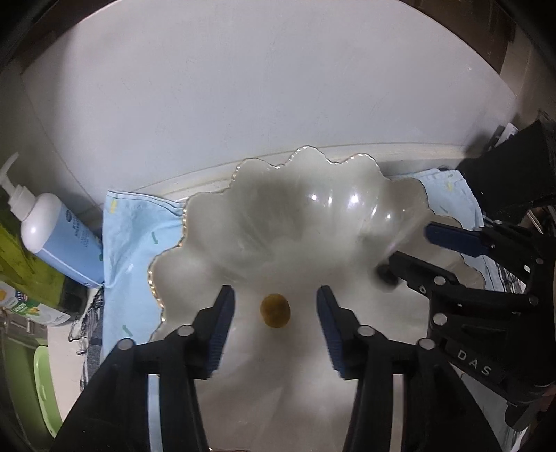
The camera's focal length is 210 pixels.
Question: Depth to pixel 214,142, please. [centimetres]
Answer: About 17.9 centimetres

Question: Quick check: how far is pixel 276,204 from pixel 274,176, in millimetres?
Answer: About 28 millimetres

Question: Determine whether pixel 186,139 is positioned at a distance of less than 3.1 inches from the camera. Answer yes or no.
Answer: No

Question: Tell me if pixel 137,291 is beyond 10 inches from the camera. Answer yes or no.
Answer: No

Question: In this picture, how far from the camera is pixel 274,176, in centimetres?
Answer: About 20.0 centimetres

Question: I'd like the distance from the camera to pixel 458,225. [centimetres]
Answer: About 15.4 centimetres

